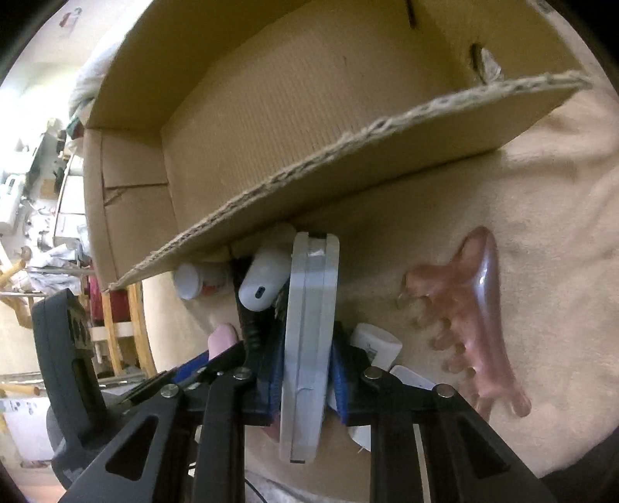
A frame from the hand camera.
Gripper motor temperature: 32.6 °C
Operator: Which one is less deep in the scene, the surface at [440, 299] or the surface at [312, 467]?
Robot: the surface at [440, 299]
Operator: Is the gap between the camera and the white cylinder located at [376, 345] smaller than 22 centimetres? Yes or no?
Robot: yes
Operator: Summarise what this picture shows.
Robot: A black gripper is around a slim white object next to a cardboard box, with a shiny pinkish-brown knobbly item and several small white items on a beige cloth.
Operator: 20 centimetres — is the surface at [341, 291] closer than that to the camera? Yes or no?
Robot: yes
Operator: depth from camera for the point located at [310, 328]
Roughly is fine. Spell it out.
Robot: ten centimetres
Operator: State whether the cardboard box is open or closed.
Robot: Open
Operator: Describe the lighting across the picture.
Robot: The background at the left is bright and washed out, while the main scene is lit more dimly.
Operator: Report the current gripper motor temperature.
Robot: The gripper motor temperature is 32.6 °C.
